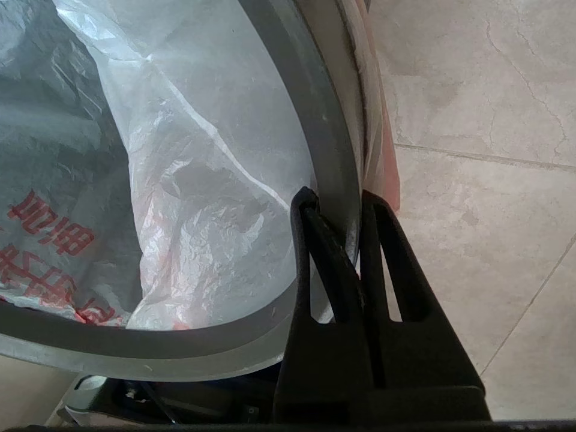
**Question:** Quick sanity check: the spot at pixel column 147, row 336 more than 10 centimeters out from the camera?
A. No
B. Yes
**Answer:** B

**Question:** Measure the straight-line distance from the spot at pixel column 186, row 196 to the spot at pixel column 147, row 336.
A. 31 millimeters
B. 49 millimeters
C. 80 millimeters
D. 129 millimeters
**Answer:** C

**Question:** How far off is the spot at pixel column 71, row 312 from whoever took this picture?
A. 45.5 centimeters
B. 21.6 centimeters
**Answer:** B

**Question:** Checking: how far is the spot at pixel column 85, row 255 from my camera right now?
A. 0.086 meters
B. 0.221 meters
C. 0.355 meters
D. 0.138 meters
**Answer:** B

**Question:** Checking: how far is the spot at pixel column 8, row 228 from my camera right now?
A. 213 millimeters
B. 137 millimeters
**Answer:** A

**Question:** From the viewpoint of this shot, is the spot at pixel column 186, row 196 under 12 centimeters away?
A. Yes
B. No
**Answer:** B

